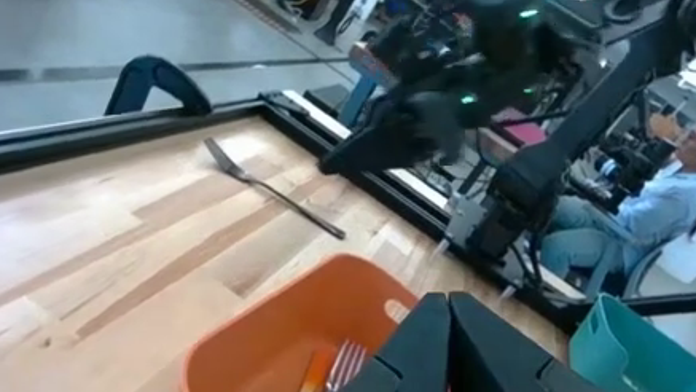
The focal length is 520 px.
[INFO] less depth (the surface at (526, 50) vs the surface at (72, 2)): The surface at (526, 50).
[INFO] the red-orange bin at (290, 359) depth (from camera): 37 cm.
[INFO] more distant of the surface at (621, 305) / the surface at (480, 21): The surface at (621, 305).
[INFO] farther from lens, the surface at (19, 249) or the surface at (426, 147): The surface at (426, 147).
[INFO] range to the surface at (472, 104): 43 cm.
